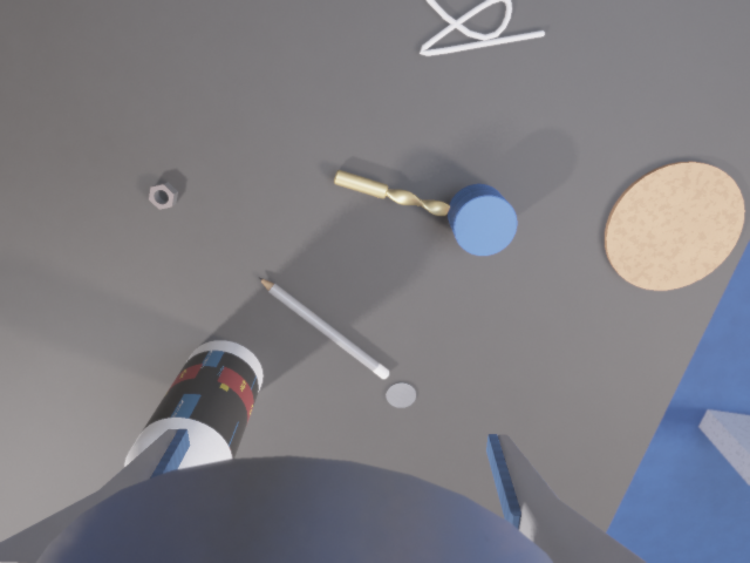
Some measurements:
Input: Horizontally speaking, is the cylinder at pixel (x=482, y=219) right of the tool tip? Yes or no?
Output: Yes.
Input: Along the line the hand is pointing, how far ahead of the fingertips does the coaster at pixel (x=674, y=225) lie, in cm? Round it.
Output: 26
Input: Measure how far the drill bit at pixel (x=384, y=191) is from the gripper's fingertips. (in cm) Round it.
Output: 25
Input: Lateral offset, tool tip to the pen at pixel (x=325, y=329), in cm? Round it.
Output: left 3
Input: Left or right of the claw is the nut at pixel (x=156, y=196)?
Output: left
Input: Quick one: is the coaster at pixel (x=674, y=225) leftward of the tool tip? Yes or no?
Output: No.
